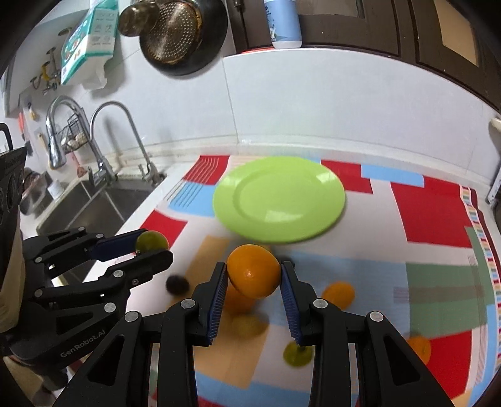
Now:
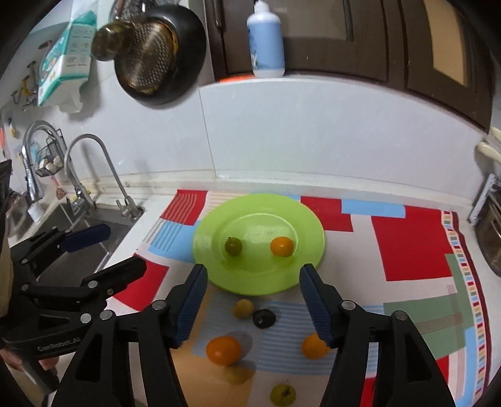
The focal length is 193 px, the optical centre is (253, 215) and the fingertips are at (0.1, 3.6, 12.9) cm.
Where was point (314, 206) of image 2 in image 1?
[335, 168]
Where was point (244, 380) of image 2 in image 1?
[256, 334]
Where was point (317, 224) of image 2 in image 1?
[338, 183]
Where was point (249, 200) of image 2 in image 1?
[270, 163]
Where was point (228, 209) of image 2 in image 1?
[249, 170]
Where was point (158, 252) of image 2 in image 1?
[178, 209]
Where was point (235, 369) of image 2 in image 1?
[247, 317]
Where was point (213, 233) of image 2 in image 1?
[234, 192]
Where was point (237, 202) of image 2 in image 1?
[259, 164]
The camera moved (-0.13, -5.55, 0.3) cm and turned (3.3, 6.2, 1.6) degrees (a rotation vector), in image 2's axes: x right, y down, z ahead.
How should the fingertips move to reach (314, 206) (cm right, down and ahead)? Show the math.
Match in image 1: (335, 168)
Lens distortion: too large to triangulate
Depth by eye ≈ 36.4 cm
Right of the camera ≈ 11.9 cm
Down from the camera ≈ -1.7 cm
From the fingertips = (right, down, depth) − fingertips = (11.9, -1.7, 36.4) − (0.1, 3.6, 12.9) = (11.8, -5.3, 23.5) cm
If I closed now, would that point be between the fingertips? no
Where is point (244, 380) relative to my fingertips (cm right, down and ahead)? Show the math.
Match in image 1: (256, 334)
Lens distortion: too large to triangulate
Depth by eye ≈ 15.1 cm
Right of the camera ≈ -1.0 cm
Down from the camera ≈ 17.9 cm
From the fingertips = (right, down, depth) − fingertips = (-1.0, 17.9, 15.1) − (0.1, 3.6, 12.9) = (-1.1, 14.3, 2.2) cm
If I closed now, would that point be between the fingertips? no
